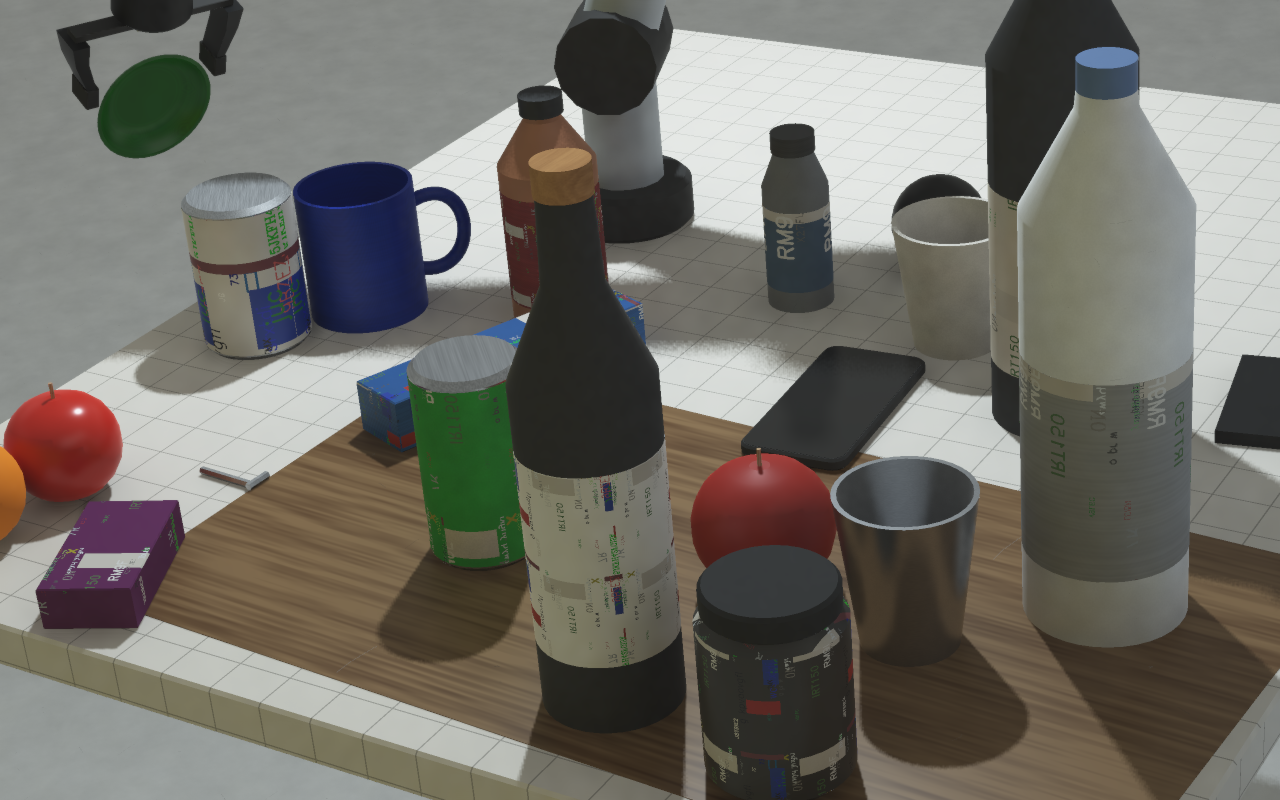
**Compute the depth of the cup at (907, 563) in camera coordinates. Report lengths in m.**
1.30 meters

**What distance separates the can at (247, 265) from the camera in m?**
1.70 meters

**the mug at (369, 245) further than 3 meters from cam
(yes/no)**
No

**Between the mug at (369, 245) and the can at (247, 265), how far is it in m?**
0.09 meters

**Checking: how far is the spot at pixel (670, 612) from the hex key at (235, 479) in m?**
0.39 meters

